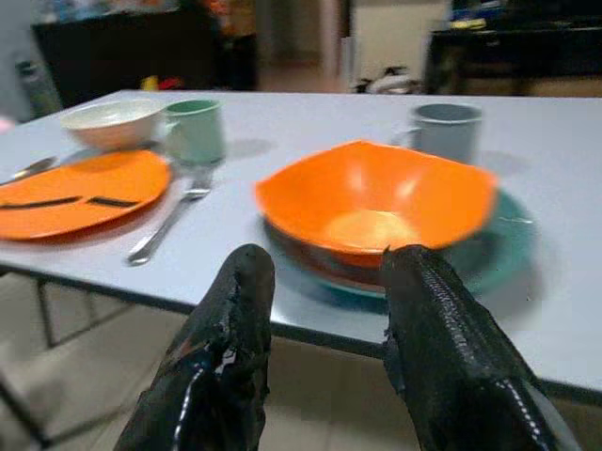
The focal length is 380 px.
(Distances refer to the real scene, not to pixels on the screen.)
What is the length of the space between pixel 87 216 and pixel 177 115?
0.552 ft

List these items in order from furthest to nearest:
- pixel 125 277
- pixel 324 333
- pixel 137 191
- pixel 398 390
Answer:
pixel 137 191 → pixel 125 277 → pixel 324 333 → pixel 398 390

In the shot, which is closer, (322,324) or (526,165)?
(322,324)

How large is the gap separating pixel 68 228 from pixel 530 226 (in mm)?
443

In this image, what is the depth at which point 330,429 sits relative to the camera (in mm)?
865

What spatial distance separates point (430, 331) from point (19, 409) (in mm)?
1011

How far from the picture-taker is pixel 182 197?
457mm

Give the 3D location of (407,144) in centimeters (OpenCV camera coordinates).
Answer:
(14.6, -10.8, 52.2)

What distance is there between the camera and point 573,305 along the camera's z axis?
0.28 metres

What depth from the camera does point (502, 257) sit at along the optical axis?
11.74 inches

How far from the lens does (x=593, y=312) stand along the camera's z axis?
10.85 inches

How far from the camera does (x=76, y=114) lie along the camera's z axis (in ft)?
2.02

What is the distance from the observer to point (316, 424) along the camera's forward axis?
880mm

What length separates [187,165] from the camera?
53.3 centimetres

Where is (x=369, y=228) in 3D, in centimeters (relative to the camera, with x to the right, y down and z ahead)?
(6.4, 0.6, 36.0)

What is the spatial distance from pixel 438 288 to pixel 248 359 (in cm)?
3.8

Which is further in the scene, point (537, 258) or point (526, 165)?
point (526, 165)

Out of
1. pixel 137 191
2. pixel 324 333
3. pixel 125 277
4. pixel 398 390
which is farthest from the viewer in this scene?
pixel 137 191

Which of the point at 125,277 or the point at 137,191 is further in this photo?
the point at 137,191

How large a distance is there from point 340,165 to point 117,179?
316 mm

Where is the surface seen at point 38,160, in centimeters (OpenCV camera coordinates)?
(-42.3, -10.0, 60.4)

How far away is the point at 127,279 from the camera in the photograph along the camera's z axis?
34.5 centimetres

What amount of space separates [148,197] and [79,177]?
0.15 meters
